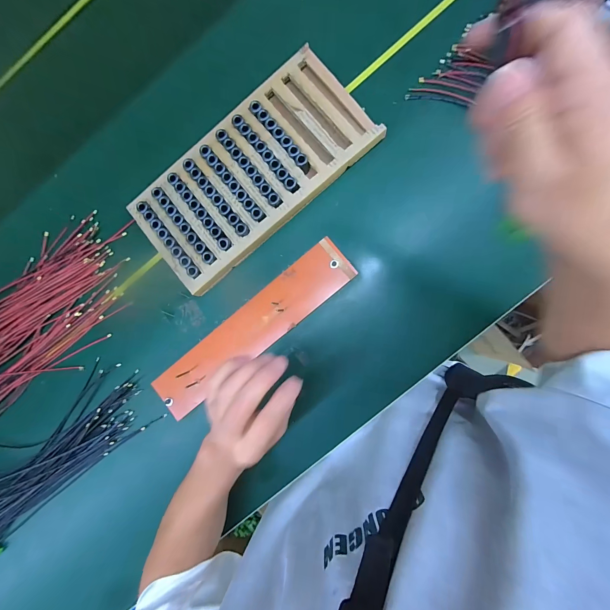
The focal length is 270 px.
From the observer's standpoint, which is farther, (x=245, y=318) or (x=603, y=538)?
(x=245, y=318)

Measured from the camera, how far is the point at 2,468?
1.513ft

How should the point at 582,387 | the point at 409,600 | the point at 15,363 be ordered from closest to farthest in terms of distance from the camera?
the point at 409,600
the point at 582,387
the point at 15,363

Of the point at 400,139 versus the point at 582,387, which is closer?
the point at 582,387

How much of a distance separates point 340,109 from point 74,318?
1.731ft

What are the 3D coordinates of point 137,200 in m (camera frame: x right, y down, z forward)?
(-0.253, -0.158, 0.413)

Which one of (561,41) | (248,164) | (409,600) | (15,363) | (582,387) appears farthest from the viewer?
(15,363)

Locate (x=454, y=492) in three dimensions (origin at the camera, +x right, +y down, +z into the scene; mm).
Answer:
(119, 149, 218)

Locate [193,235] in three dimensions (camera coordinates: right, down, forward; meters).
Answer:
(-0.161, -0.101, 0.397)

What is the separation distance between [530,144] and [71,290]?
58.8cm

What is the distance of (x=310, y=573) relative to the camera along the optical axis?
0.23 m

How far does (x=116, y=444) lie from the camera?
1.422ft

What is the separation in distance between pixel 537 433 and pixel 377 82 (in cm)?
47.8

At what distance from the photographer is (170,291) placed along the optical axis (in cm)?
42.9

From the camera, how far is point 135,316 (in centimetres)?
44.4

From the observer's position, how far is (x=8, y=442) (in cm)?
46.5

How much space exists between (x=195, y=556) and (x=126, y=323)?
33.5 centimetres

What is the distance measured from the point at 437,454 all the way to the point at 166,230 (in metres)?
0.44

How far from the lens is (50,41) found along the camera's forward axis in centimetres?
46.2

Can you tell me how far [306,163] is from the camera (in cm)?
38.9

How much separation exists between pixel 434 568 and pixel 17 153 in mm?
1160

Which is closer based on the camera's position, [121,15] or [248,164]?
[248,164]

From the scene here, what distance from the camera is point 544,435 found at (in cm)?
21.8
